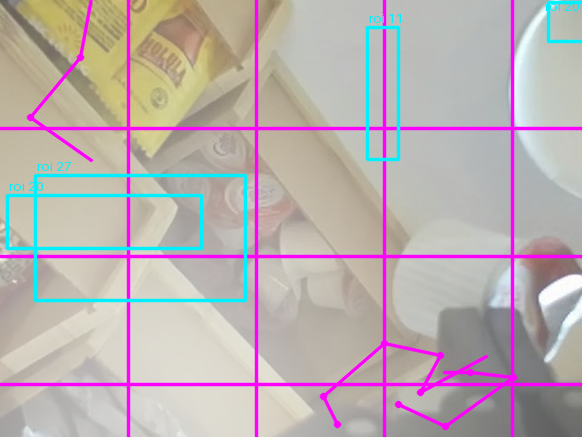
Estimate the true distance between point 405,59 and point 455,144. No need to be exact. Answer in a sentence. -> Between point 405,59 and point 455,144, the distance is 2 in.
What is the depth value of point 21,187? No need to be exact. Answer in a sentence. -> By my estimate, point 21,187 is 11 in from the camera.
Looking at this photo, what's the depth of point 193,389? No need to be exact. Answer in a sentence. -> The camera is separated from point 193,389 by 13 in.
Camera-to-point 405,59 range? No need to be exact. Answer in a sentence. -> The camera is separated from point 405,59 by 16 in.
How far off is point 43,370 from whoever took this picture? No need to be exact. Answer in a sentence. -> By my estimate, point 43,370 is 12 in from the camera.
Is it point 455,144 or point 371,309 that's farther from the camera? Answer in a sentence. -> Comparing point 371,309 and point 455,144, the more distant object is point 371,309.
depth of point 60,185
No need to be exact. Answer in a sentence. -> Point 60,185 has a depth from the camera of 11 in.
